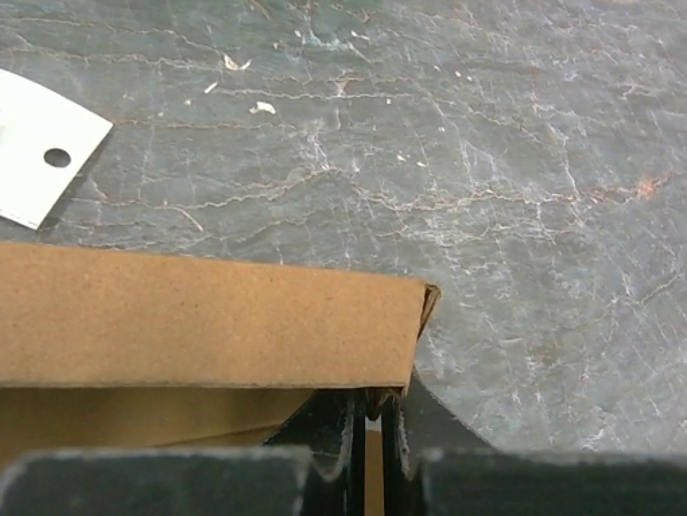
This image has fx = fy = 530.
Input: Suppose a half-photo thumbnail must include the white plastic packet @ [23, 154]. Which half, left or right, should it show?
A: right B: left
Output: B: left
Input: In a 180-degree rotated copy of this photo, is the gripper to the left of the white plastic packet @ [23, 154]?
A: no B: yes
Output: B: yes
